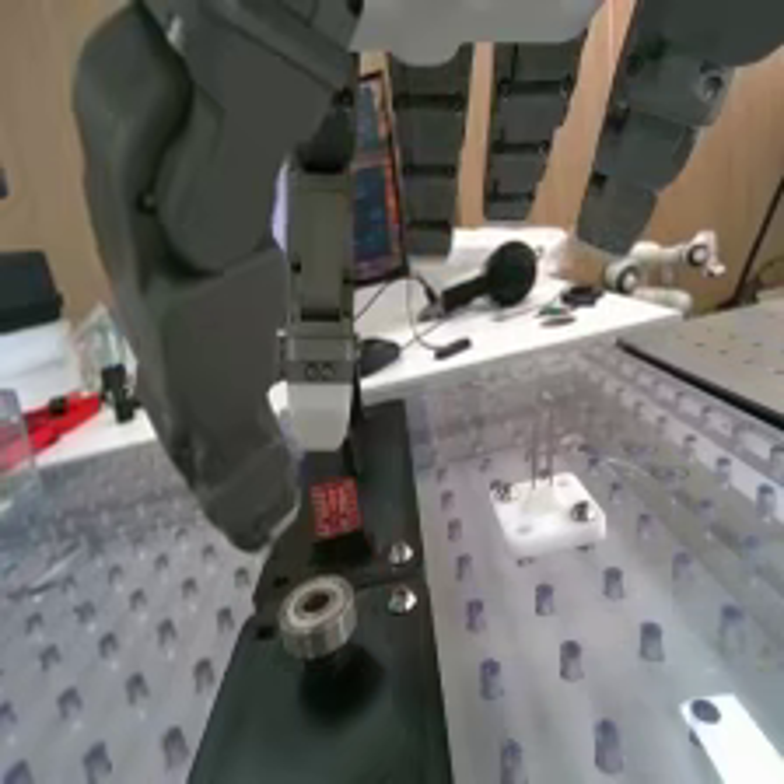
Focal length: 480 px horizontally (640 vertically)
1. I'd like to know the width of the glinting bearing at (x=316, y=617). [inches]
0.9 in
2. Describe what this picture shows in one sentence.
A dark grey robotic hand reaches down over a black fixture holding a metal bearing, with a clear perforated surface around it and a cluttered white table behind.
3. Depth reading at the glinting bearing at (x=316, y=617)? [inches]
5.6 in
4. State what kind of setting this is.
It looks like a robotics lab or workshop with wood-toned walls.
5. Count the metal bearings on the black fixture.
One bearing
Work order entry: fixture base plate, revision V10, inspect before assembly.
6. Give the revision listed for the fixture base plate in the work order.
The fixture base plate is listed as revision V10.
